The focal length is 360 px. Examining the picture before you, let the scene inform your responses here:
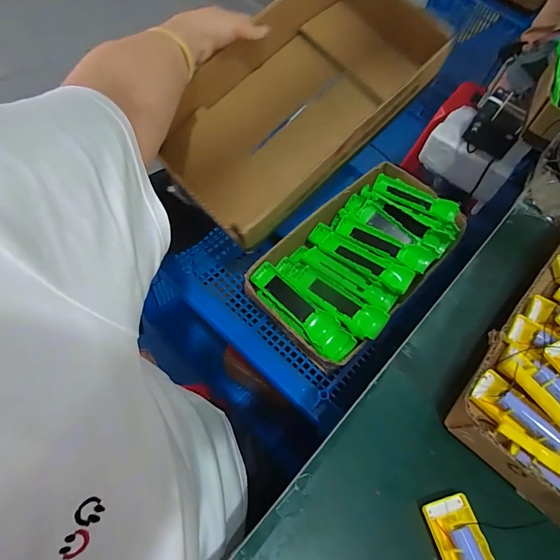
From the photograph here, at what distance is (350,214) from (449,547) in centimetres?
49.3

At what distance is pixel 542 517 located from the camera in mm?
337

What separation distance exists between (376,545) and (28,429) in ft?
1.00

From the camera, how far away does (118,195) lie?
0.771 feet

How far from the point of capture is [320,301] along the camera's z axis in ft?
1.91

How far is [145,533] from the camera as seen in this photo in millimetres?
186

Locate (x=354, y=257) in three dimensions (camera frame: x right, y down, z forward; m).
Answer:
(0.128, -0.038, 0.619)

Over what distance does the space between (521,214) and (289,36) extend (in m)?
0.45

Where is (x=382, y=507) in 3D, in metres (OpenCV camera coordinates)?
(0.095, 0.212, 0.331)

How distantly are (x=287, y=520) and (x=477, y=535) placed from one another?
0.545 feet

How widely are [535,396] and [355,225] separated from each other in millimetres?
390

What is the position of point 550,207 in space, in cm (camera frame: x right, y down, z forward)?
(40.7, -10.8, 53.8)

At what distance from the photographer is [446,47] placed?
0.50 m

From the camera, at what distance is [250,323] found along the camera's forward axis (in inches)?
25.07

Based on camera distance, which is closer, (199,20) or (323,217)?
(199,20)

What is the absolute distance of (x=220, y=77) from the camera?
540mm

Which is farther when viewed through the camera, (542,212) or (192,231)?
(192,231)

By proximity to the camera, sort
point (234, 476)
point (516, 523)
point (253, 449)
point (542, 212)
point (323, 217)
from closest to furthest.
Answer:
point (516, 523)
point (234, 476)
point (542, 212)
point (323, 217)
point (253, 449)

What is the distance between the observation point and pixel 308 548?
31.1cm

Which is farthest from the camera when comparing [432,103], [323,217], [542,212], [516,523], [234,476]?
[432,103]

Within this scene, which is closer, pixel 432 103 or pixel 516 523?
pixel 516 523

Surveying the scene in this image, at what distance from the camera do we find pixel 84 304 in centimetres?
18.6

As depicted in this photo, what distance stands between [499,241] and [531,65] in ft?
2.40
